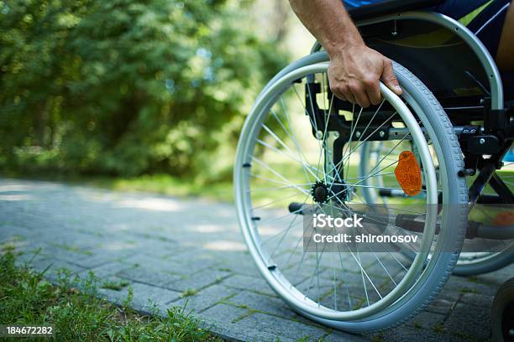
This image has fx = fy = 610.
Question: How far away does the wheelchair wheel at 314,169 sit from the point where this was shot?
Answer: 1.30 m

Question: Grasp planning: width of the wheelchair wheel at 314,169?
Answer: 0.61 m

